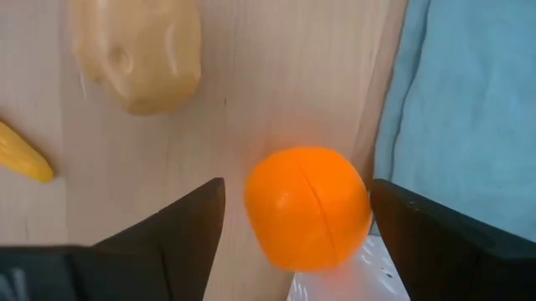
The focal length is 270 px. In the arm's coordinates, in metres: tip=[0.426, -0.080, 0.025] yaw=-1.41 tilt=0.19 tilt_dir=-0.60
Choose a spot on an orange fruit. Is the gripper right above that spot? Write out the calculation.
Orange fruit: at (307, 207)
Spot straight below the gripper: (293, 194)
Error right in the image ~ 0.004 m
Error up in the image ~ -0.003 m
Image right, in the arm's axes = (cos(yaw), sin(yaw)) = (cos(-1.41), sin(-1.41)) = (0.160, -0.987)
Image up, in the arm's axes = (-sin(yaw), cos(yaw)) = (0.987, 0.160)
Move = error right * image right + error up * image up = 0.004 * (0.160, -0.987) + (-0.003) * (0.987, 0.160) = (-0.002, -0.004) m
New position = tip + move = (0.426, -0.080) + (-0.002, -0.004) = (0.424, -0.084) m
Length of the move = sqrt((-0.002)**2 + (-0.004)**2) = 0.004 m
Lined up (within 0.02 m)? 0.004 < 0.02, so yes
